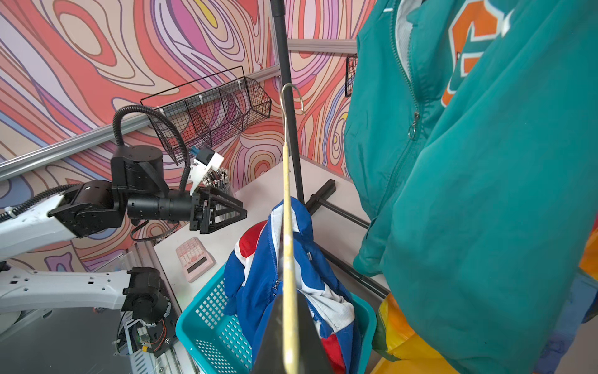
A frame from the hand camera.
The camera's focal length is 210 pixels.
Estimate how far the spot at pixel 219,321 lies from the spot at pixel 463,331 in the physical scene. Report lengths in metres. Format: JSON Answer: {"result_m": 0.499}
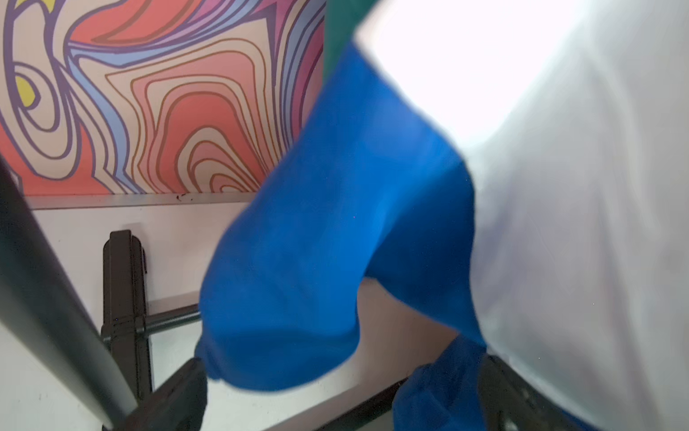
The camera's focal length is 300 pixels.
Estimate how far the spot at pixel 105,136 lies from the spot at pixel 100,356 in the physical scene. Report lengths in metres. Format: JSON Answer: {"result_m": 0.331}
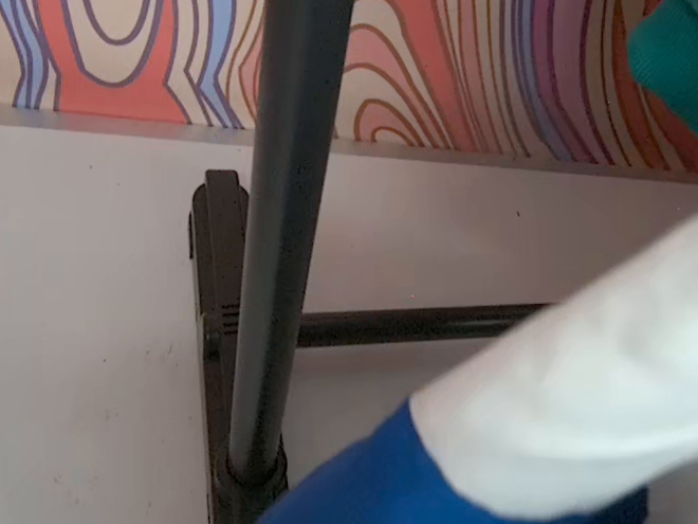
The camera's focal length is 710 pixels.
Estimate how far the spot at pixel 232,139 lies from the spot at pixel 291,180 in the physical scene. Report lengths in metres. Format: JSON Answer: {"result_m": 0.372}
